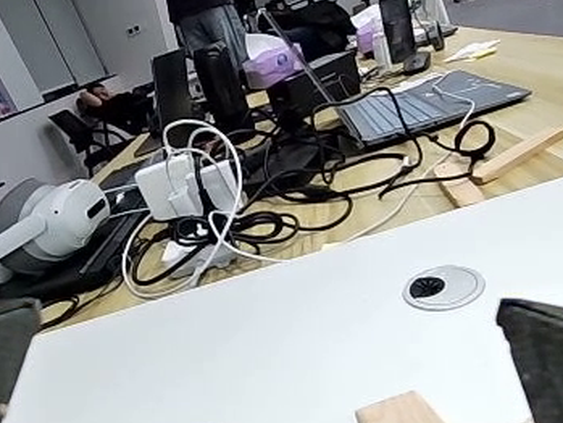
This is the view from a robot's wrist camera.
**Tell me how far into the scene the spot at <154, 251> sits, measured from the camera. Answer in cm.**
65.6

**Given the spot at <352, 260> and the spot at <95, 407>, return the one farther from the camera.**
spot at <352, 260>

**What's the z-distance of the spot at <234, 351> from the camera, in cm?**
37.4

**For this image, determine the depth of the spot at <97, 280>. Answer in cm.**
61.3

**What is the depth value of the spot at <144, 402>, in cm?**
34.6

**The spot at <168, 267> is how far from the camera, in cm?**
55.1

